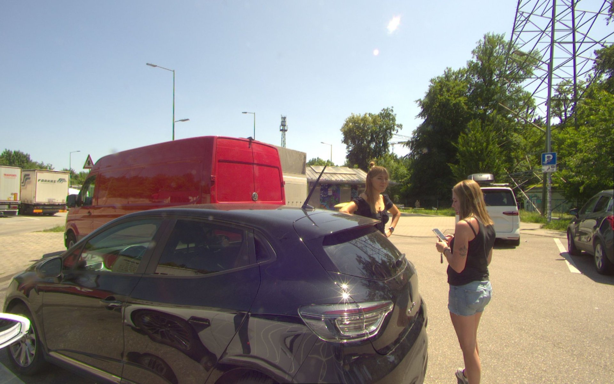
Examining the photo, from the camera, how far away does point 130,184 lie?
636 cm

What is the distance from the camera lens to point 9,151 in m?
66.4

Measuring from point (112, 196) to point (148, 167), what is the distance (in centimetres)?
150

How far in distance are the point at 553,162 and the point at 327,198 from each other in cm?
1748

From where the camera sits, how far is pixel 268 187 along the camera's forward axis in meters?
5.83

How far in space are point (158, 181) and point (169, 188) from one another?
0.40 meters

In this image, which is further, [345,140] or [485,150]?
[345,140]

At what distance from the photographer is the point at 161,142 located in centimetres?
573

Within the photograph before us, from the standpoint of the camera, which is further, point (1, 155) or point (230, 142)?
point (1, 155)

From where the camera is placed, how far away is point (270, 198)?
19.2ft

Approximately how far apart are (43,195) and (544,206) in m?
46.3

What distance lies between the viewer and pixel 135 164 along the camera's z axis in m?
6.30

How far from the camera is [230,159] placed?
5.14 metres

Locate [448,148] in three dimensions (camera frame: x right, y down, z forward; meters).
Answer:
(23.24, -7.86, 51.87)

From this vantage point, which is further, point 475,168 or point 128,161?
point 475,168

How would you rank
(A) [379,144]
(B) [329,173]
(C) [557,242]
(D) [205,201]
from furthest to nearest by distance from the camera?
(A) [379,144] > (B) [329,173] > (C) [557,242] > (D) [205,201]

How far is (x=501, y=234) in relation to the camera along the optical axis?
7.03 ft

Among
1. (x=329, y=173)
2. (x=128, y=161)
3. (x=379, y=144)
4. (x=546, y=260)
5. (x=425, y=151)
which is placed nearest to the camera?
(x=128, y=161)

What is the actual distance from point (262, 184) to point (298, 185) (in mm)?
3552

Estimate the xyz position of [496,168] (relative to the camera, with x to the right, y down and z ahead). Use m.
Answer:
(19.20, -2.84, 31.88)

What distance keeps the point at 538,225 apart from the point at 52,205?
122 feet

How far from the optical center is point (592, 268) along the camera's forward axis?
6965 mm

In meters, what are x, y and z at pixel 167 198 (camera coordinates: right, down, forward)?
(-2.46, 0.01, 5.52)
